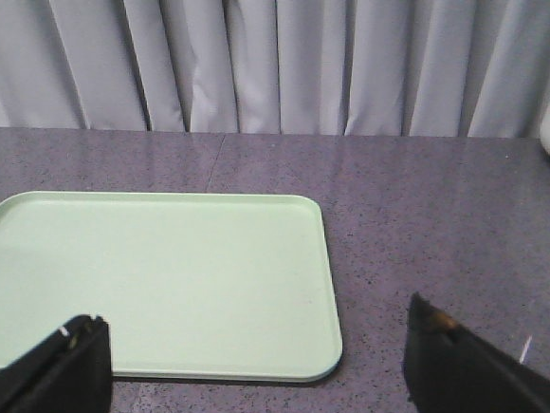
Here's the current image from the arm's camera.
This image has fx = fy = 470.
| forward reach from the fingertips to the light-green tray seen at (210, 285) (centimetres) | 29.3 |
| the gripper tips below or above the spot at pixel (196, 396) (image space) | above |
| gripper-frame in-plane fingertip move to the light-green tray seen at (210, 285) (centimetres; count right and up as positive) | [-3.7, -14.5] |
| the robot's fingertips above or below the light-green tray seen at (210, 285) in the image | below |
